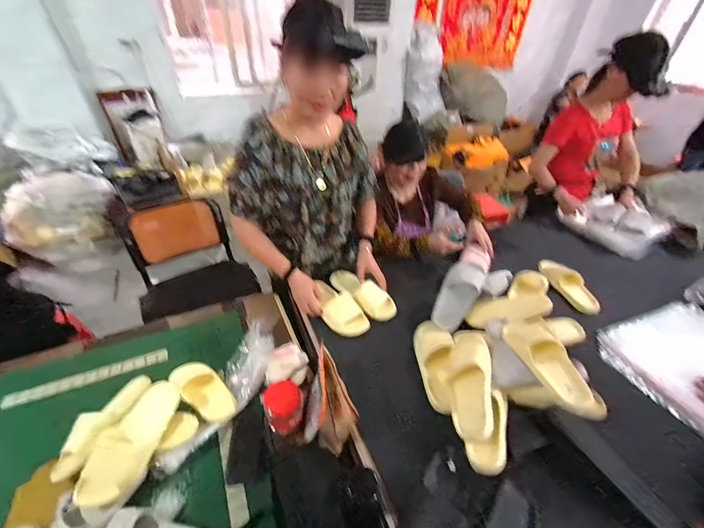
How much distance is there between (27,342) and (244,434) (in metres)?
0.834

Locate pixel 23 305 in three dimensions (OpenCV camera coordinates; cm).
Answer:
(-107.7, 13.6, 100.9)

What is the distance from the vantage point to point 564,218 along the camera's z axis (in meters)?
1.502

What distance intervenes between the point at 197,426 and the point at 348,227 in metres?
0.710

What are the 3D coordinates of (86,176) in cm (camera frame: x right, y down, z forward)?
(-188.3, -62.2, 218.7)

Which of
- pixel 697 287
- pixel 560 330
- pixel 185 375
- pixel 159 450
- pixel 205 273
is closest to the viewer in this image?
pixel 159 450

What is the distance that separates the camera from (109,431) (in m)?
0.685

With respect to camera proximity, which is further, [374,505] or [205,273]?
[205,273]

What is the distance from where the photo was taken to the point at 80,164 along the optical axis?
218.1cm

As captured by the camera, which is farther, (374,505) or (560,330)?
(560,330)

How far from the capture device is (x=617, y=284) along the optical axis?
158.2 centimetres

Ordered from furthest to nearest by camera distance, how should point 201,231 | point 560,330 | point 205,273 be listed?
1. point 201,231
2. point 205,273
3. point 560,330

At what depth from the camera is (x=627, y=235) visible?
1374 mm

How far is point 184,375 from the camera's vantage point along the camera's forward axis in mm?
859

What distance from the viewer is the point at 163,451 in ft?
2.363

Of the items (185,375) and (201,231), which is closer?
(185,375)

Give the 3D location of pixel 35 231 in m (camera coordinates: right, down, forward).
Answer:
(-2.025, -0.210, 1.968)

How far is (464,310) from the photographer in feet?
3.111

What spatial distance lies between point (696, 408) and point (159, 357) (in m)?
1.517

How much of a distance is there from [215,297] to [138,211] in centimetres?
124.2

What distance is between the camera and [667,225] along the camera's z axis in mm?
1316

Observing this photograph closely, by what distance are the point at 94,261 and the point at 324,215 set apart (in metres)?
1.918

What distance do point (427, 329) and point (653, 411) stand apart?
0.618m
